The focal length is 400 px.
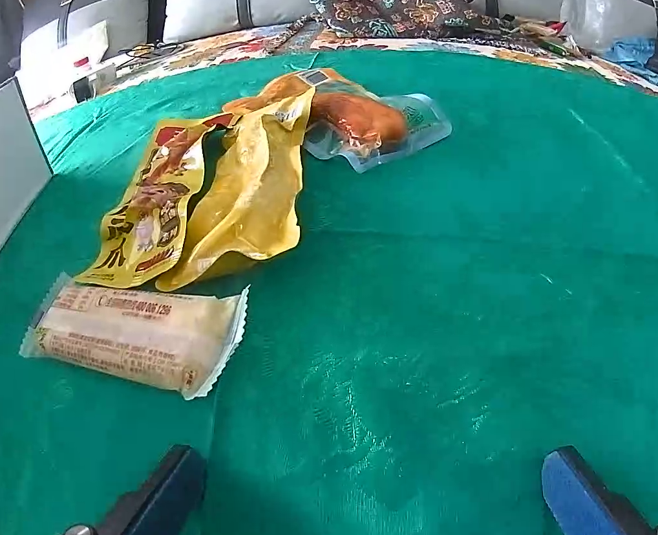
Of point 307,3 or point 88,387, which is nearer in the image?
point 88,387

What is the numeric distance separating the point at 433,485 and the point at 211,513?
6.7 cm

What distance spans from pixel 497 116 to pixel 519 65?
201mm

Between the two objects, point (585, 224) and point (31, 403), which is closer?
point (31, 403)

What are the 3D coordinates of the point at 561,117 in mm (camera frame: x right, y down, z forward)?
(189, -136, 280)

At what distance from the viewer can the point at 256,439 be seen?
4.50 inches

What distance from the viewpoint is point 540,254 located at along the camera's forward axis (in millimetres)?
163

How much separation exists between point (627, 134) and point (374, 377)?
328 millimetres

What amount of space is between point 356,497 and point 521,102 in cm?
33.1

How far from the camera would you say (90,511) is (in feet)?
0.320

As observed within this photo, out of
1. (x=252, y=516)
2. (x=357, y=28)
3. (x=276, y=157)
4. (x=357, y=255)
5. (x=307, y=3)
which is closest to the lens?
(x=252, y=516)

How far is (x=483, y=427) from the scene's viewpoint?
110mm

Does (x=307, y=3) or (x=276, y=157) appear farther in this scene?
(x=307, y=3)

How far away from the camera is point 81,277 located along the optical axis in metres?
0.174

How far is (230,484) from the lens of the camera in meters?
0.104

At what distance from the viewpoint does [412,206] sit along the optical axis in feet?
0.626

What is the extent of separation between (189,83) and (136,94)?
77 millimetres

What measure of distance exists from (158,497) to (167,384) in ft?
0.161

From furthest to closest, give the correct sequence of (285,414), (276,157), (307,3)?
(307,3)
(276,157)
(285,414)

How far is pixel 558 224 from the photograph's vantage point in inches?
6.98

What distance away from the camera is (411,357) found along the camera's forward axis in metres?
0.131

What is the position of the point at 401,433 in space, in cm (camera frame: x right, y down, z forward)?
(2.1, 5.0, 11.1)

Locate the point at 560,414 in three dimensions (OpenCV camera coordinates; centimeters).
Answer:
(7.6, 4.7, 10.9)
